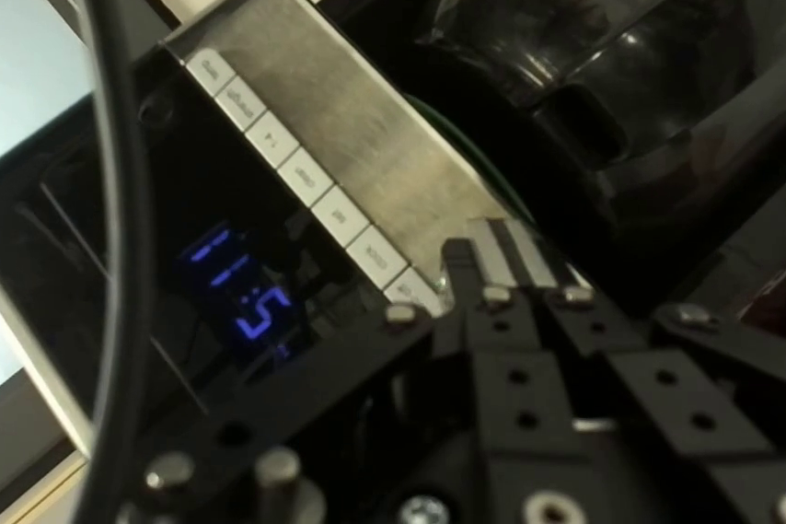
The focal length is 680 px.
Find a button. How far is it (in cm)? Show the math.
Location: (341, 218)
Opposite edges: (322, 197), (356, 235)
Apparent size = √((356 − 322)² + (235 − 197)²) = 51 px
Physical size ≈ 1.5 cm
Depth = focal length × physical size ÷ apparent size = 680 × 1.5 ÷ 51 = 20.0 cm
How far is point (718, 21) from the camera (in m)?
0.165
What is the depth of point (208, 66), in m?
0.213
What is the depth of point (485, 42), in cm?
25.2
